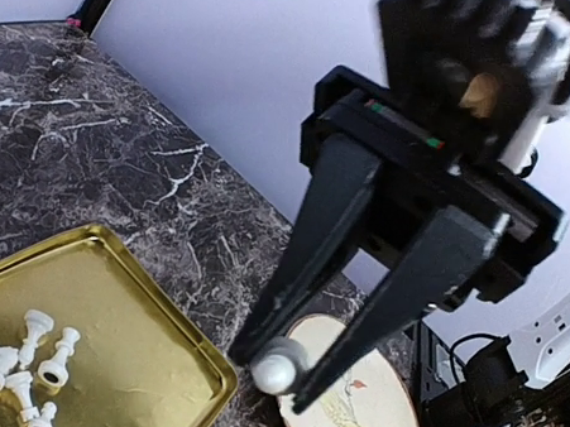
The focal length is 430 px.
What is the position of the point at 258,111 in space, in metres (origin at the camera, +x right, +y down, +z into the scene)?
(-0.038, -0.150, 0.628)

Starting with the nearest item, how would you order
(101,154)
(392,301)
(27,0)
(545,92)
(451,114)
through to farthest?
1. (545,92)
2. (451,114)
3. (392,301)
4. (101,154)
5. (27,0)

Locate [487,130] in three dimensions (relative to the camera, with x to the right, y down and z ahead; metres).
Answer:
(0.044, -0.018, 0.087)

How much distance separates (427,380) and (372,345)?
1.574 feet

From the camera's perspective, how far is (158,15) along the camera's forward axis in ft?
2.02

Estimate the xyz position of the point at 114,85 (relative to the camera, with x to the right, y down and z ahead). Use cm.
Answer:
(-22.0, -17.1, 52.2)

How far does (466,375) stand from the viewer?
0.45 meters

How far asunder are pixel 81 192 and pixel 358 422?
0.34 metres

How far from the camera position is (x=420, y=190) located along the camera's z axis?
13.3 centimetres

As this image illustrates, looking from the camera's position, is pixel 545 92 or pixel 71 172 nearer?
pixel 545 92

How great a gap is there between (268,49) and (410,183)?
0.51m

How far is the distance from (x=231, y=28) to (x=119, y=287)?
0.43 m

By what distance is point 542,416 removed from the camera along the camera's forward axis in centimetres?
67.3

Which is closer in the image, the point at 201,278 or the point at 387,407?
the point at 201,278

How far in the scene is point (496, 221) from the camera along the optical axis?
0.12 meters

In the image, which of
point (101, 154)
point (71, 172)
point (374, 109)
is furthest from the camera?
point (101, 154)

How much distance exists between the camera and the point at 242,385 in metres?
0.34

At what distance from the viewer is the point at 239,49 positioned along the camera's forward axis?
1.977ft

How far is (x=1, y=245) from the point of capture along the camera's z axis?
10.40 inches

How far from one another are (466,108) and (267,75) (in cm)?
55.4

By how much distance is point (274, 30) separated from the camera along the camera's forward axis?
581 mm

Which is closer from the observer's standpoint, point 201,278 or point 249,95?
point 201,278

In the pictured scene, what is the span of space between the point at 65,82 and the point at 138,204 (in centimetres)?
19.4
